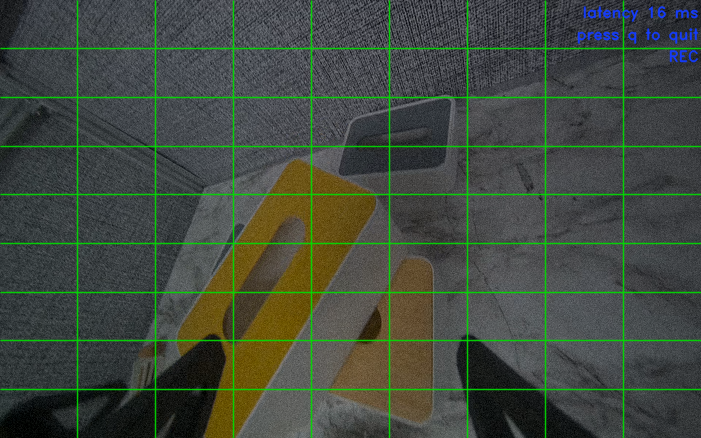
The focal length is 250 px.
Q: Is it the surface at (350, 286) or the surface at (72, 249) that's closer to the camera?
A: the surface at (350, 286)
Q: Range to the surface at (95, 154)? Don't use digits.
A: sixty-three centimetres
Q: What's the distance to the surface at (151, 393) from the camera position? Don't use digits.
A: seven centimetres
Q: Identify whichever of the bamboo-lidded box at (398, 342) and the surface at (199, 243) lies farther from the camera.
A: the surface at (199, 243)
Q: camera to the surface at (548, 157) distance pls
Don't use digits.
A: thirty-two centimetres
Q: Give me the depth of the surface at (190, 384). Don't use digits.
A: eight centimetres
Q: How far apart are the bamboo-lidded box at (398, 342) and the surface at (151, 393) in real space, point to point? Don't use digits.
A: twenty centimetres
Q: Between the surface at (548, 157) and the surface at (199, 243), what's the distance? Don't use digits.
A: seventy-five centimetres
